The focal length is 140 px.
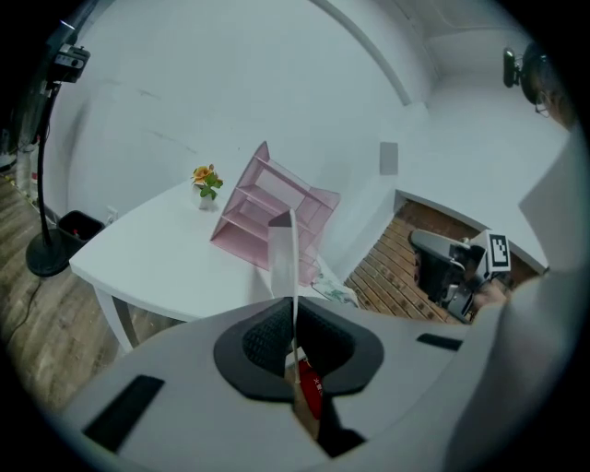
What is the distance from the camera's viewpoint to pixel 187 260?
0.236m

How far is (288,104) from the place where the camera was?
513 mm

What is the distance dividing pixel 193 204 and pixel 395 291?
3.582ft

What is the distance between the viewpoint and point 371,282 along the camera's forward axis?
2.718 feet

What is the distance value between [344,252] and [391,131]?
3.036ft

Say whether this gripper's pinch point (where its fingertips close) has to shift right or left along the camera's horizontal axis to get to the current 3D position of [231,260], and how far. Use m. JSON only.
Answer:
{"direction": "left", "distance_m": 0.158}

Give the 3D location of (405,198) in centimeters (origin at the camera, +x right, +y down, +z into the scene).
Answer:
(79.7, -24.7, 81.8)

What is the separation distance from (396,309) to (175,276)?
99.0cm

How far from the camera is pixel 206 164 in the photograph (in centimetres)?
53.0

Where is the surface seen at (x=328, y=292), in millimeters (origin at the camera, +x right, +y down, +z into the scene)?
(111, 186, 407)

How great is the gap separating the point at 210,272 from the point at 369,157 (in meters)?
1.014

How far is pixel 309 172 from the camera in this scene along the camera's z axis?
2.307 ft

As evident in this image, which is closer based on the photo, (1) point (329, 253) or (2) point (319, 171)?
(2) point (319, 171)

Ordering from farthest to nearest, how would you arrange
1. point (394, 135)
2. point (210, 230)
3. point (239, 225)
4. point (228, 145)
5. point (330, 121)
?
point (394, 135), point (330, 121), point (228, 145), point (210, 230), point (239, 225)

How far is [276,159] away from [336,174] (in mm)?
357

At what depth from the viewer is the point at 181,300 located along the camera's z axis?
16.8 cm

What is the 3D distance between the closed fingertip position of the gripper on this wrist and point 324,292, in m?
0.341

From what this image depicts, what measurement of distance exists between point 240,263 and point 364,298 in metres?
0.865

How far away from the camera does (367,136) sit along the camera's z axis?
0.700 metres

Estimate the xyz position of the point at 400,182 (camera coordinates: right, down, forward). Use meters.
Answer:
(0.714, -0.335, 0.760)

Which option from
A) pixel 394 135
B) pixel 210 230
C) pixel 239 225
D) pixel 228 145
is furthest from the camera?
pixel 394 135

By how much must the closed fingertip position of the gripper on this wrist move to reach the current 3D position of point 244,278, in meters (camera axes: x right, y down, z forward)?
(-0.117, 0.050, 0.185)

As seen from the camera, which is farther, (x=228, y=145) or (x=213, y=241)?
(x=228, y=145)

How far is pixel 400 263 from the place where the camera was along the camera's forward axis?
0.729 meters

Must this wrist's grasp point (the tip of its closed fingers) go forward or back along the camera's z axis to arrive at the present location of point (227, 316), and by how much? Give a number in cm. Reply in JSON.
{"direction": "back", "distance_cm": 3.9}

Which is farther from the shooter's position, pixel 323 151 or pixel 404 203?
pixel 404 203

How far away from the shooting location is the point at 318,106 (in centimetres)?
55.1
